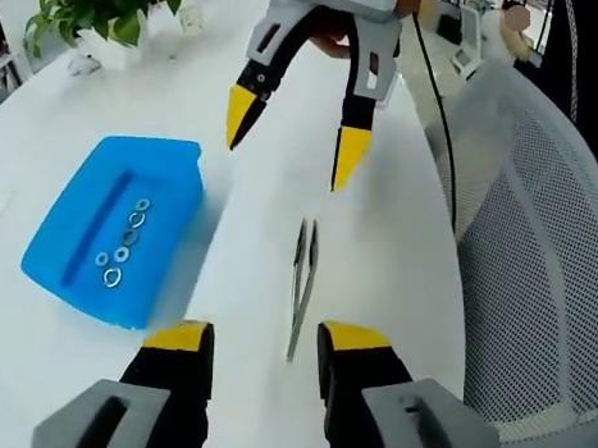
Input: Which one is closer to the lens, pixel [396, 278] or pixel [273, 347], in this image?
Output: pixel [273, 347]
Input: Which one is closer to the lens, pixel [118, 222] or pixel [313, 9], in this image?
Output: pixel [313, 9]
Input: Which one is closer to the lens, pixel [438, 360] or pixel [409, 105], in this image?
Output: pixel [438, 360]
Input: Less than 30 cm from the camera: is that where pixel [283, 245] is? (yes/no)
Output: yes
